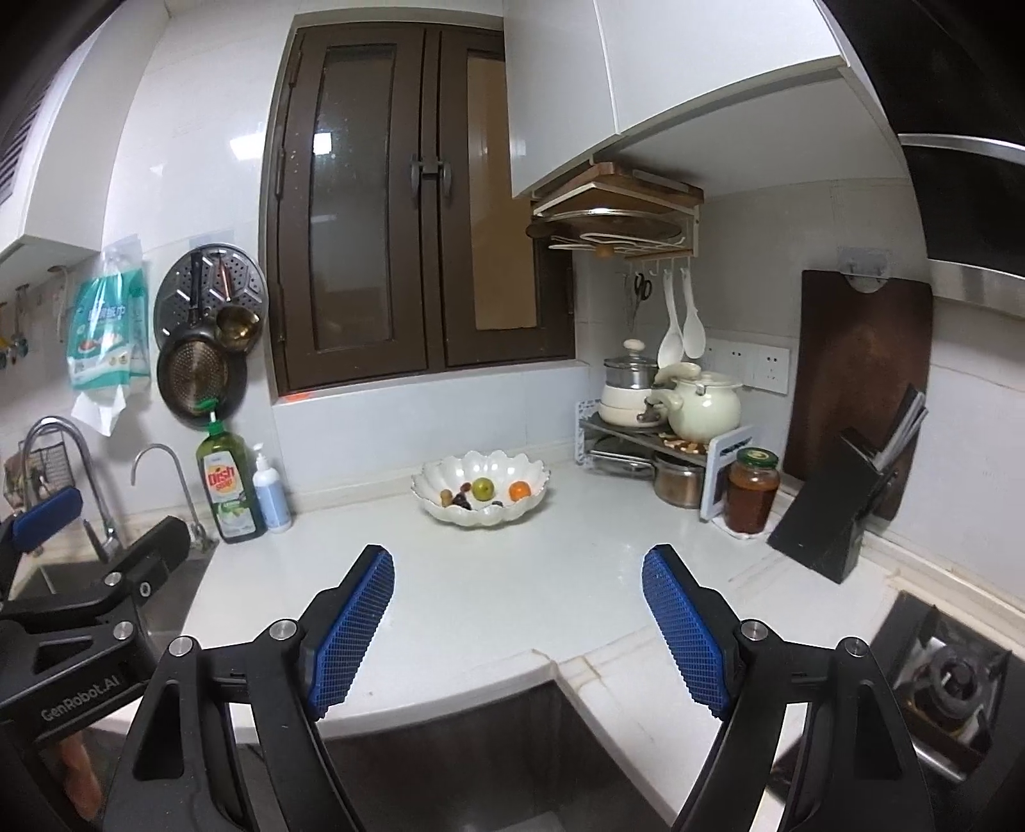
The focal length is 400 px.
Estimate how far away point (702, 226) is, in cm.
72.1
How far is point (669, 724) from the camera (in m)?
0.30
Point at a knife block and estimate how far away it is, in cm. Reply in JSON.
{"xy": [820, 530], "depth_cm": 47.7}
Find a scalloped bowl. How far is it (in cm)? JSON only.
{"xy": [450, 472], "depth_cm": 87.7}
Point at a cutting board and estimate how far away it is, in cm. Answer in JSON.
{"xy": [849, 362], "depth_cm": 48.0}
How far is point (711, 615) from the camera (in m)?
0.08
